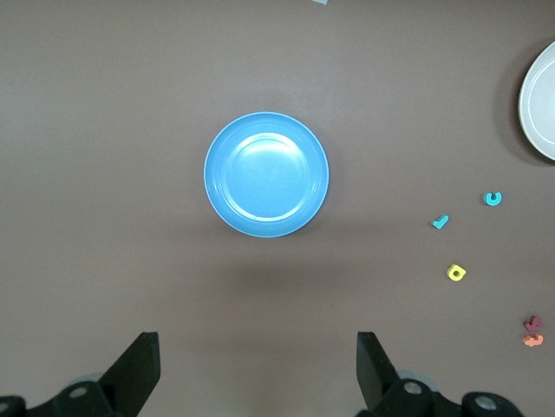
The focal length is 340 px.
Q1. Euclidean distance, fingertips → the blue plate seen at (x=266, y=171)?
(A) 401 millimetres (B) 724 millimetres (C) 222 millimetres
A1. A

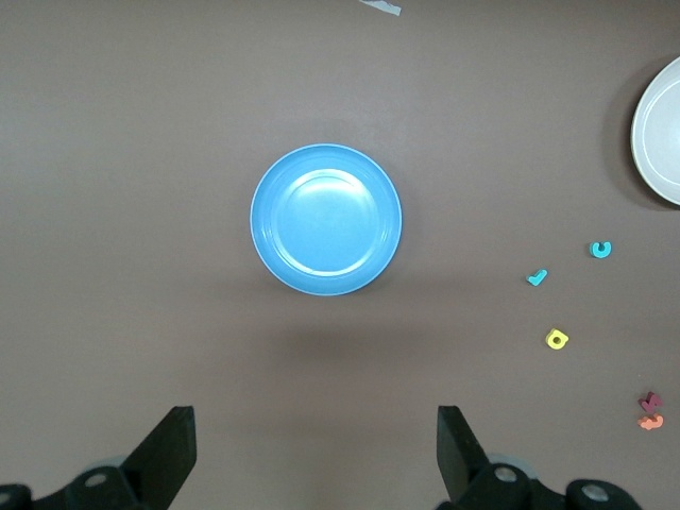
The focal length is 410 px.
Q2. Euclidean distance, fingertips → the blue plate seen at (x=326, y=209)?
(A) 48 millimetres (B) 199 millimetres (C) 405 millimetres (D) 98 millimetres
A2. C

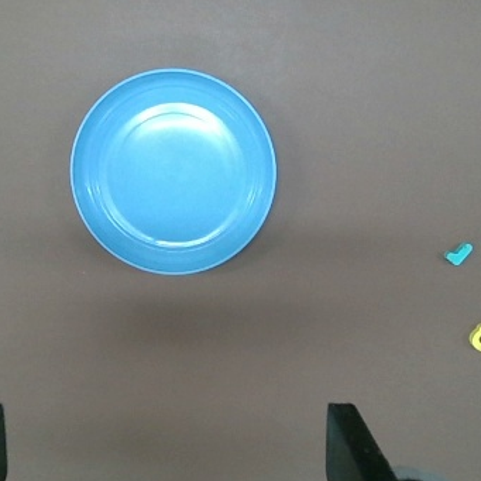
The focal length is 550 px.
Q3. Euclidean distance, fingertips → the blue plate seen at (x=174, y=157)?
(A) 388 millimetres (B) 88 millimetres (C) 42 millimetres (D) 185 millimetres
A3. A

